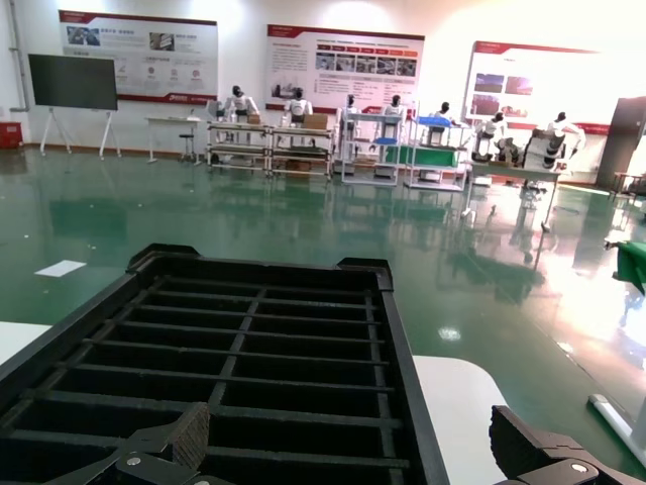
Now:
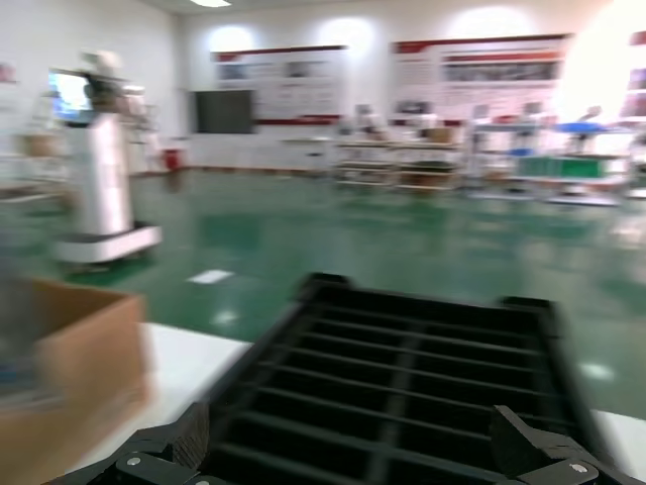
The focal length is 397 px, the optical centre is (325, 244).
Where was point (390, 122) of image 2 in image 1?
[265, 106]
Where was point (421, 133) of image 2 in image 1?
[296, 119]
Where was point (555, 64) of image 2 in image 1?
[414, 62]
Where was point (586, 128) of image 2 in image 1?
[438, 122]
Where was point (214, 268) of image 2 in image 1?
[67, 259]
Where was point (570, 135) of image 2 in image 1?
[426, 128]
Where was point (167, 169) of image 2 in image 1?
[3, 146]
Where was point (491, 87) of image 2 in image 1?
[359, 78]
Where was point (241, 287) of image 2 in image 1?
[100, 278]
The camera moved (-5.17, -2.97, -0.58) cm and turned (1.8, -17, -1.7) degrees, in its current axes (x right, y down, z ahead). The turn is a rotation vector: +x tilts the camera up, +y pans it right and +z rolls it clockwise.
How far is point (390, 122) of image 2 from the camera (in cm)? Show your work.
Match in image 1: (265, 106)
Lens distortion: small
With the camera's turn undone = (265, 106) rotated by (-1.8, 17, 1.7) degrees = (388, 120)
Disparity in x = 388 - 390 = -2 px, too small to triangulate
Depth ≈ 636.0 cm
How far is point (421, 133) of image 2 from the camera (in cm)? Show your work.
Match in image 1: (296, 119)
Lens distortion: small
With the camera's turn undone = (296, 119) rotated by (-1.8, 17, 1.7) degrees = (419, 131)
Disparity in x = 419 - 421 = -2 px, too small to triangulate
Depth ≈ 601.0 cm
